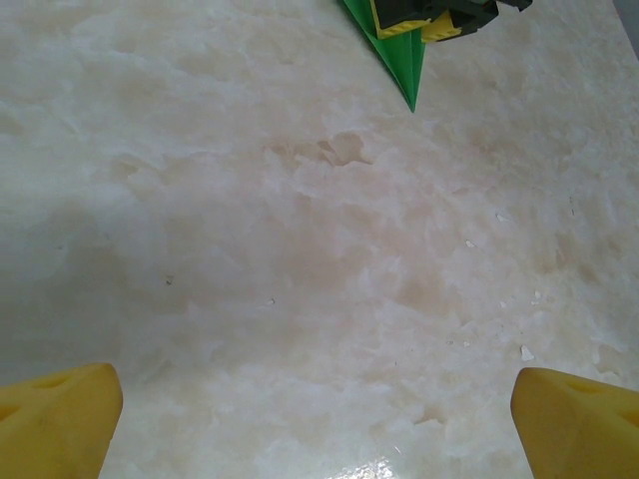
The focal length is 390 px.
more distant of the surface at (505, 277) / the surface at (76, 394): the surface at (505, 277)
viewer distance to the surface at (169, 171): 22.6 cm
the surface at (380, 227) → the surface at (137, 45) length: 19.7 cm
distance between the surface at (76, 394) and the surface at (106, 164): 16.5 cm
camera depth of the surface at (106, 164): 21.2 cm
the surface at (137, 45) z distance from camera: 24.0 cm
the surface at (380, 227) range from camera: 28.2 cm
